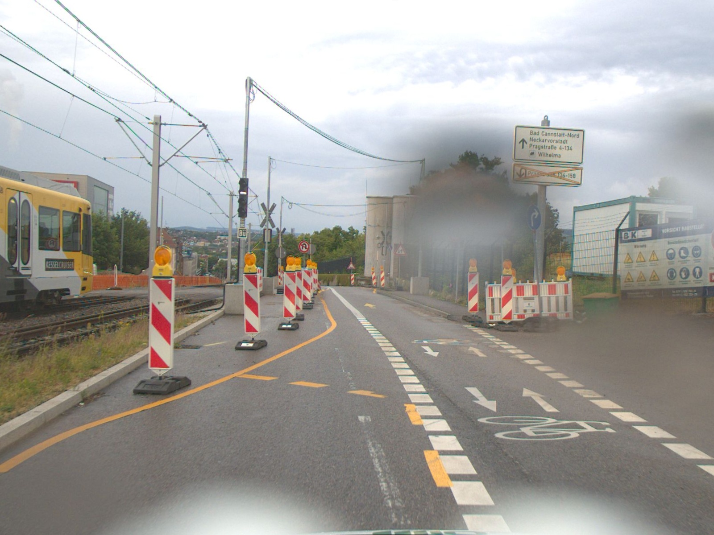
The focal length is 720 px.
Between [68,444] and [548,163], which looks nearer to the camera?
[68,444]

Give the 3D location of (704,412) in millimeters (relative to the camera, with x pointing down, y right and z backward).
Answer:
(1471, 3695, -7493)

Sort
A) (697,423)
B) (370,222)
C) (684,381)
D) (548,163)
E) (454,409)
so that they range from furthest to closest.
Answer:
(370,222)
(548,163)
(684,381)
(454,409)
(697,423)

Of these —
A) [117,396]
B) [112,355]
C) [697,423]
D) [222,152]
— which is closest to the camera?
[697,423]

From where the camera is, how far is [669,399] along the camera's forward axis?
8141mm

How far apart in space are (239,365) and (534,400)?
179 inches

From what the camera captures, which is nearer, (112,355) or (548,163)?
(112,355)

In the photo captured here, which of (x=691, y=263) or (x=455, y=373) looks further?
(x=691, y=263)

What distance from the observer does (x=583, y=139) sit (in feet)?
61.5

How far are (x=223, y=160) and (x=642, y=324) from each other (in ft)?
67.4

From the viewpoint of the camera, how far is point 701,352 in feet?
38.0

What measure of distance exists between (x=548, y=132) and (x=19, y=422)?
50.6 feet

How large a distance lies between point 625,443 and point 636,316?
38.8 feet

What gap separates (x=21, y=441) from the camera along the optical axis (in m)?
6.11

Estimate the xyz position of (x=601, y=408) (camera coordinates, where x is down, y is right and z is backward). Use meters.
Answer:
(1.44, 2.61, -7.60)

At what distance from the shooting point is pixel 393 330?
16313 mm

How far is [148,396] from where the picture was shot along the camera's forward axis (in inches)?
323

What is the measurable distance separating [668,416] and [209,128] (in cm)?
2687

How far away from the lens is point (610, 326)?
16186 millimetres

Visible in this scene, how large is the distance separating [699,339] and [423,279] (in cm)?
2438

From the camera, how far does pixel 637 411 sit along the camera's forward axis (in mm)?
7450

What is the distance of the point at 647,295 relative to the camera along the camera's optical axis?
1737cm

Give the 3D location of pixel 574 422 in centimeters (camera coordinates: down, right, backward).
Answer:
(144, 212, -691)
